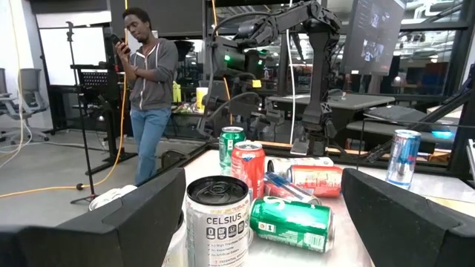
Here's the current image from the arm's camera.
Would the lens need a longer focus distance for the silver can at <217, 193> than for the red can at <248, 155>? no
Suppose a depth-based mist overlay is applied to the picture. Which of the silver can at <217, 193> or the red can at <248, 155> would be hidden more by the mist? the red can
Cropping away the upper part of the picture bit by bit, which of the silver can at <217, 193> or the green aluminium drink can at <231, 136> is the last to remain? the silver can
